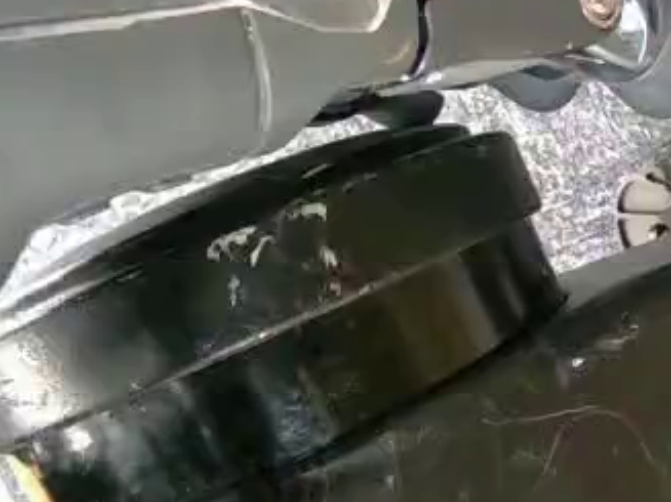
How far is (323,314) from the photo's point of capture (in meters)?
0.12

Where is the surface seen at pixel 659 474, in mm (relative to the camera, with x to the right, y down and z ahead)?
(48, 33, 124)

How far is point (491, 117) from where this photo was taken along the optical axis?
46.4 cm

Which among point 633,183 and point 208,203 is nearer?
point 208,203

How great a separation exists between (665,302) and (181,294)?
7.1cm

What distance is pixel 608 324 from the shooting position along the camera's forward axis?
0.422 ft

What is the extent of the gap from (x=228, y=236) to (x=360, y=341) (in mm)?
21

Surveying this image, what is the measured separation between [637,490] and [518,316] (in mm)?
32

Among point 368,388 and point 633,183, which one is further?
point 633,183

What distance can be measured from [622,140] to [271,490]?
0.35 metres

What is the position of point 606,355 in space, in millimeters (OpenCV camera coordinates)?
(40, 15, 126)

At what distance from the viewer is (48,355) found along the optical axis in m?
0.13

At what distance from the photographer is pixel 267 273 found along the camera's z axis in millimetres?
119

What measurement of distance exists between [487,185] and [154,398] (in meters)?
0.06

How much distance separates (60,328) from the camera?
0.411ft

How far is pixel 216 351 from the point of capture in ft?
0.39

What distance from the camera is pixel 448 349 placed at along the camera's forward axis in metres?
0.13

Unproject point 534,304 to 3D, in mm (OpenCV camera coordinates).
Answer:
(31, 8, 136)

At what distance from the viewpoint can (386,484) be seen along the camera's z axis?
11.4cm
